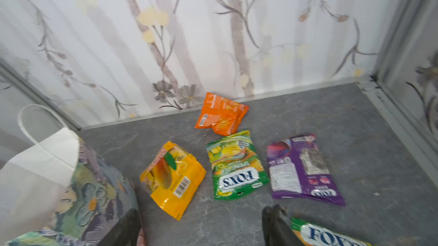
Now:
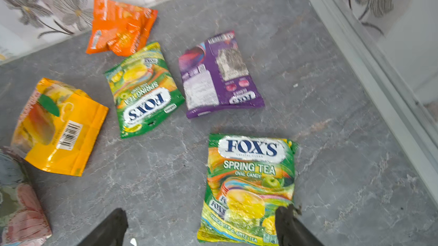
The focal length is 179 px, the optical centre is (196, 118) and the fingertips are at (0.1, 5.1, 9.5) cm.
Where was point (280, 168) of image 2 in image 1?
out of view
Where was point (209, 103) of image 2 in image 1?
[292, 189]
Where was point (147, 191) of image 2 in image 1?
out of view
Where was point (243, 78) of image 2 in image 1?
[324, 176]
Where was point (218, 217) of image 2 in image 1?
out of view
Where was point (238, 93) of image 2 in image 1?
[319, 187]
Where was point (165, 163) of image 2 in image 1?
[248, 231]
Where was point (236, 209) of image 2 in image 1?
out of view
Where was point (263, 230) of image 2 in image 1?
out of view
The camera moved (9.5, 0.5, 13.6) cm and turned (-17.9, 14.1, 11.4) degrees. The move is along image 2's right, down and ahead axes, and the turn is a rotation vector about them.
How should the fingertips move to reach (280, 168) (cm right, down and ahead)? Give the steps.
Same point in image 1: out of view, so can't triangulate
Depth ≈ 25.2 cm
Right of the camera ≈ 11.9 cm
Down from the camera ≈ 6.6 cm
From the fingertips = (right, down, depth) - fingertips = (11.9, 6.6, 25.2) - (0.1, 5.1, 9.5) = (11.8, 1.5, 15.7) cm
Would the fingertips close on that exact spot? no
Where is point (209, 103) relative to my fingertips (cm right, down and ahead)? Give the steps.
Same point in image 1: (292, 189)
Lens distortion: small
With the camera's turn undone = (292, 189) rotated by (17.9, -14.1, -11.4) degrees = (243, 113)
Disparity in x = 243 - 209 = 34 px
Pixels from centre = 243 - 196 = 47 px
Depth = (focal length · move right - pixels from centre · move ahead) / disparity = (179 · 9.5 - 47 · 13.6) / 34 = (1700.5 - 639.2) / 34 = 1061.3 / 34 = 31.2 cm
Right of the camera = (x - centre x) · depth / focal length = (209 - 196) · 31.2 / 179 = 2.3 cm
Down from the camera = (y - centre y) · depth / focal length = (103 - 118) · 31.2 / 179 = -2.6 cm
From the fingertips = (right, down, depth) - fingertips = (2.3, -2.6, 31.2) - (0.1, 5.1, 9.5) = (2.2, -7.7, 21.7) cm
Would the fingertips close on that exact spot? no
